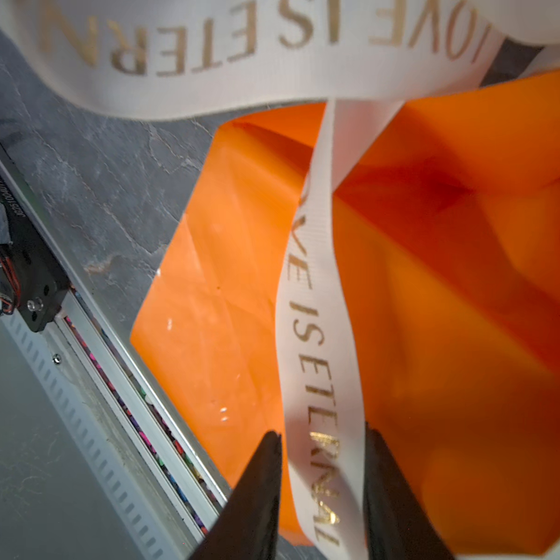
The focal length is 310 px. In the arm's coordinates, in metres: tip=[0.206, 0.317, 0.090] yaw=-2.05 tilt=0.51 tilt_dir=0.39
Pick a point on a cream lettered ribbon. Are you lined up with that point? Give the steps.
Cream lettered ribbon: pixel (136, 59)
Going straight down, the gripper lands at: (317, 449)
Error right in the picture ≈ -0.022 m
Error up in the picture ≈ 0.092 m
Picture right, in the arm's axes = (cos(yaw), sin(yaw)) = (cos(-2.05), sin(-2.05)) = (-0.461, -0.887)
Picture up, in the arm's axes = (-sin(yaw), cos(yaw)) = (0.887, -0.461)
Move = error right × picture right + error up × picture up = -0.022 × (-0.461, -0.887) + 0.092 × (0.887, -0.461) = (0.092, -0.023) m
Target = tip + move = (0.206, 0.317) + (0.092, -0.023) = (0.298, 0.294) m
Length of the move = √(0.092² + (-0.023)²) = 0.095 m
Lined up (within 0.02 m)? 0.095 ≥ 0.02, so no
